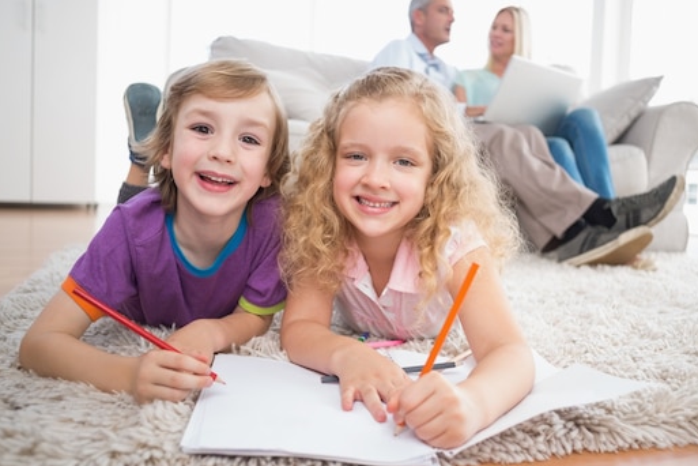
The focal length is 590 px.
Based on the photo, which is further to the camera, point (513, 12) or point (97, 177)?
point (97, 177)

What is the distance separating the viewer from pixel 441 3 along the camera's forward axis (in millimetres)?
2425

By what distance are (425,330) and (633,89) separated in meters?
1.86

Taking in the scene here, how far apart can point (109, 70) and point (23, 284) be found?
3386 millimetres

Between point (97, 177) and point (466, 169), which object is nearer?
point (466, 169)

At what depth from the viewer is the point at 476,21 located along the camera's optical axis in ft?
18.9

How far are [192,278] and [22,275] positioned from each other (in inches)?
30.4

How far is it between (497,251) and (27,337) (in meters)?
0.63

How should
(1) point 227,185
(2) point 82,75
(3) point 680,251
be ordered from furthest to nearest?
(2) point 82,75, (3) point 680,251, (1) point 227,185

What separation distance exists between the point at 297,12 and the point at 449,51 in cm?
159

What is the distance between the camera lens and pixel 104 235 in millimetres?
847

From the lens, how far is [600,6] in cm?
424

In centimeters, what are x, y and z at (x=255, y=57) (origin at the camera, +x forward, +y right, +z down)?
(238, -37, -70)

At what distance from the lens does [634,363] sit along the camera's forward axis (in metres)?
0.83

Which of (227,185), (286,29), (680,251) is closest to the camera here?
(227,185)

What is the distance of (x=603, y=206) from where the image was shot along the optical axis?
1759mm

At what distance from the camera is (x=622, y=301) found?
127 centimetres

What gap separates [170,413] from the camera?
0.58 meters

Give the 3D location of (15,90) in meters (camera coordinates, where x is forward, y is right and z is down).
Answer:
(3.67, -2.02, -0.87)

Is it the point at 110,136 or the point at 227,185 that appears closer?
the point at 227,185

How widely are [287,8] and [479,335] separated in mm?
4640

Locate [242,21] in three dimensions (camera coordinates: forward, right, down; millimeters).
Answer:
(4660, -830, -1660)

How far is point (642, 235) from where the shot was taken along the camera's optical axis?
5.46 feet
